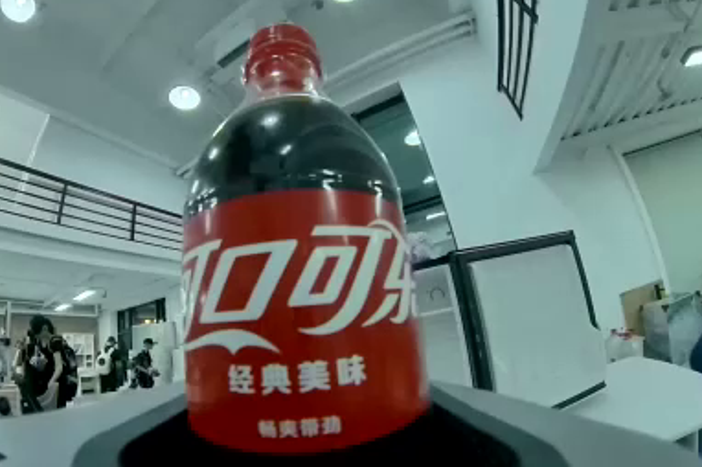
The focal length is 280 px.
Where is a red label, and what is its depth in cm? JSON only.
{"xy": [302, 328], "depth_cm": 6.5}
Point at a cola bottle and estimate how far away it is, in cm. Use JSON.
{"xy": [305, 372], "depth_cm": 6.3}
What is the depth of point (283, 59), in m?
0.101
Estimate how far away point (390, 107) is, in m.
4.246
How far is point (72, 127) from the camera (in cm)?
358.8
